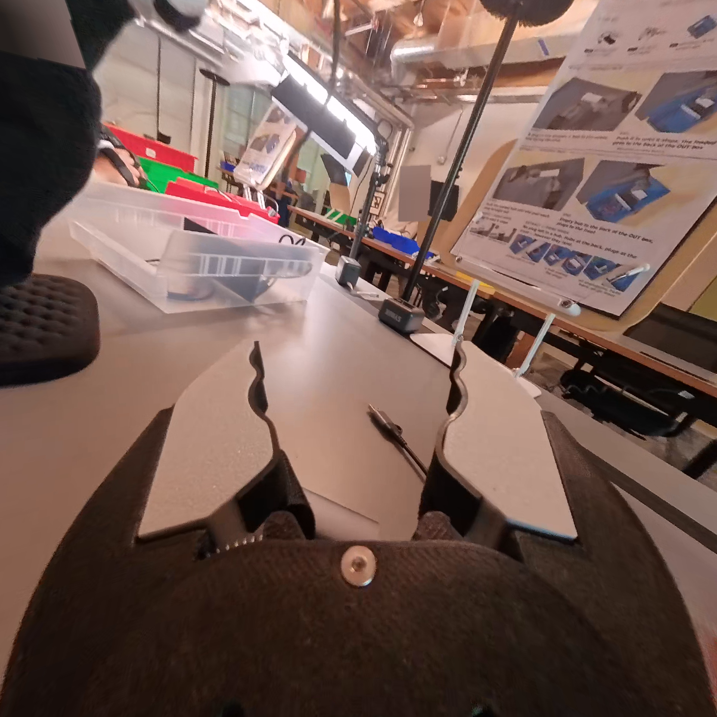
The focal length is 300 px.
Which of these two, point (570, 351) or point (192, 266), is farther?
point (570, 351)

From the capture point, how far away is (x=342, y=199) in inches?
111.61

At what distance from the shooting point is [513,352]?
265.2 cm

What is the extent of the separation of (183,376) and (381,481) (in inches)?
7.95

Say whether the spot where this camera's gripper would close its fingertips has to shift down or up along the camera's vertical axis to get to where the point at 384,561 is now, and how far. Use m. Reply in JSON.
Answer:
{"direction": "down", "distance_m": 0.042}

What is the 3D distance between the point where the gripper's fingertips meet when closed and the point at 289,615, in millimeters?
111

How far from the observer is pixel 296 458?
0.235m

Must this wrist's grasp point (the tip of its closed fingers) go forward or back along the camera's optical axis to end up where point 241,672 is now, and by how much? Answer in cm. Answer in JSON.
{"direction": "back", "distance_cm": 10.5}

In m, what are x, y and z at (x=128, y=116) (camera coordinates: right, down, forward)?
(-3.641, -3.824, 4.758)

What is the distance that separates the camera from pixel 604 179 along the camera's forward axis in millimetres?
417

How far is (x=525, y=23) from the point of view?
4.477 ft

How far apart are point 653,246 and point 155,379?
0.574 metres

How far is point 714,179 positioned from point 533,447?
0.508 meters

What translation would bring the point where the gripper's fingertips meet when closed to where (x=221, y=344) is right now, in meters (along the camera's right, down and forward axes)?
(-0.157, -0.007, 0.199)

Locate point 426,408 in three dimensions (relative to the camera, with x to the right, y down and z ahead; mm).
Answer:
(84, 61, 371)

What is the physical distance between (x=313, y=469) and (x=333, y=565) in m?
0.192

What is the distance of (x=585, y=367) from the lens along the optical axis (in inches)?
79.33

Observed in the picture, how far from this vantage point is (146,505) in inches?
2.44

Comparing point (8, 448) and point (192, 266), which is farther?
point (192, 266)

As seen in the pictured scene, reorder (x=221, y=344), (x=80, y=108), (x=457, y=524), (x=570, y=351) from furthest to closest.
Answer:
(x=570, y=351) > (x=221, y=344) > (x=80, y=108) > (x=457, y=524)

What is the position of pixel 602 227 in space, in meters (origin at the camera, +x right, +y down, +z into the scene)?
(0.331, -0.178, 0.409)

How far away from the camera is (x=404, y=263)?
8.134ft

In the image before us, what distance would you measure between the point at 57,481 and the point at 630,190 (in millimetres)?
641

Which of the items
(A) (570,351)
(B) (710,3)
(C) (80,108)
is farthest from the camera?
(A) (570,351)

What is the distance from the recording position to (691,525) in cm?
33.2

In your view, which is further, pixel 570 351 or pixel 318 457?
pixel 570 351

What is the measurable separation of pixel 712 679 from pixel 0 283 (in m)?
0.584
